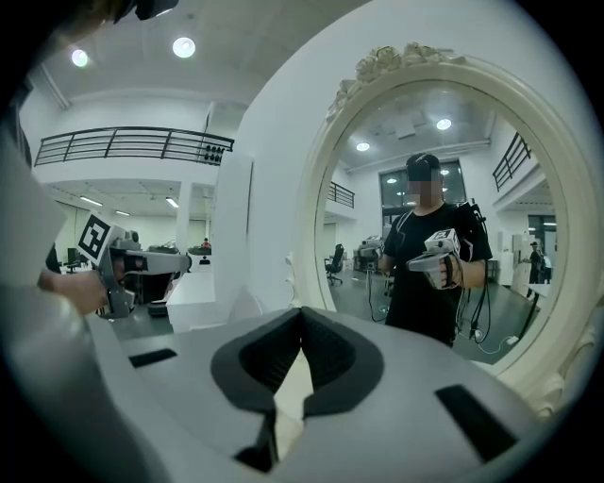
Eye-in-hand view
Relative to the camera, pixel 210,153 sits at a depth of 286.9 centimetres.
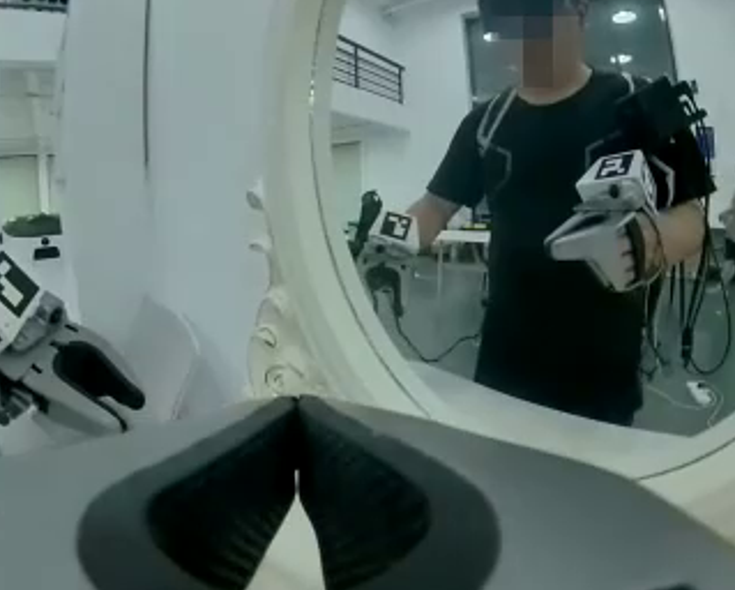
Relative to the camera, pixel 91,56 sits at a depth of 65.0 centimetres.
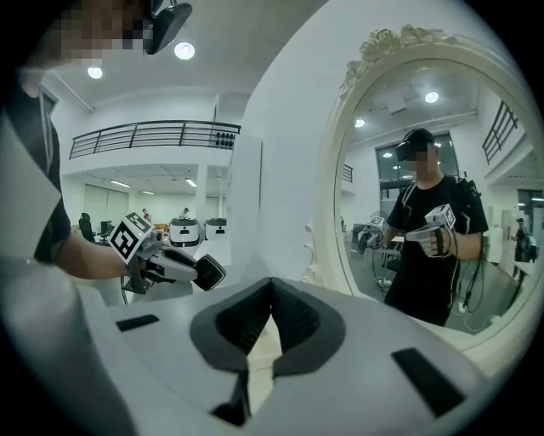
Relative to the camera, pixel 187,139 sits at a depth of 268.9 centimetres.
